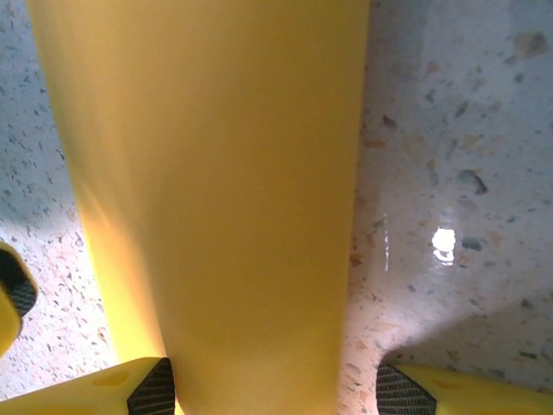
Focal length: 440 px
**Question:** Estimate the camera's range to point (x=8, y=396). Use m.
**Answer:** It's 0.24 m away.

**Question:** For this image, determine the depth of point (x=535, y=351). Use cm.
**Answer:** Its depth is about 7 cm.

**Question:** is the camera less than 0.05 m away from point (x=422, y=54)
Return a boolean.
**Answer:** False

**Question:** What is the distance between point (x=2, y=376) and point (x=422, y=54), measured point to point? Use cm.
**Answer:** ~26 cm

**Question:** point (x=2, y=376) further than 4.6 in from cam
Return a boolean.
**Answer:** True

